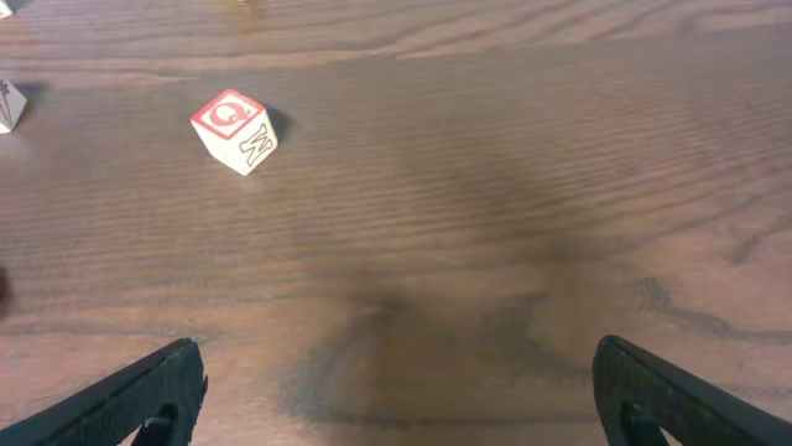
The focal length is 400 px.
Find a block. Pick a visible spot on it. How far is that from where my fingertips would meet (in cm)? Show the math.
Where the fingertips would meet: pixel (391, 368), depth ~ 9.5 cm
Block: pixel (232, 124), depth ~ 21.5 cm
Forward = object depth - fingertip depth = 21.5 - 9.5 = 12.0 cm
Right of the fingertips ~ -8.6 cm
Down from the fingertips ~ -8.7 cm
Total distance = sqrt(forward**2 + right**2 + down**2) = sqrt(12.0**2 + (-8.6)**2 + (-8.7)**2) = 17.1 cm
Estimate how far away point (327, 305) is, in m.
0.20
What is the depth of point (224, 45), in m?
0.29
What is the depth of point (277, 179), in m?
0.23
